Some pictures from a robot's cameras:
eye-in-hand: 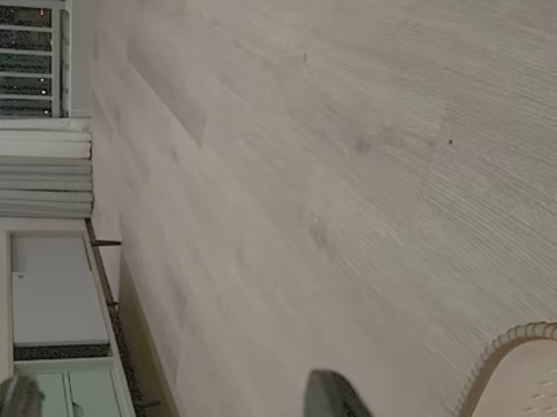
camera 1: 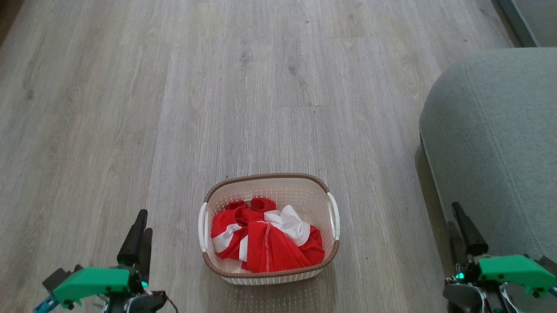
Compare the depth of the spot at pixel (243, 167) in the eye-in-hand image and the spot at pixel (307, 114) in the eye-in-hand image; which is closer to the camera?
The spot at pixel (307, 114) in the eye-in-hand image.
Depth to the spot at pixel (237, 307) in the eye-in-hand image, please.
1.47m.
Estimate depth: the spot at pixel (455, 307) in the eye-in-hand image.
0.78m.
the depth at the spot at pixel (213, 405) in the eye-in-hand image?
1.66m.
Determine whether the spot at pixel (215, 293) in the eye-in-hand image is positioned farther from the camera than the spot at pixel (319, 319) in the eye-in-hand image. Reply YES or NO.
YES.
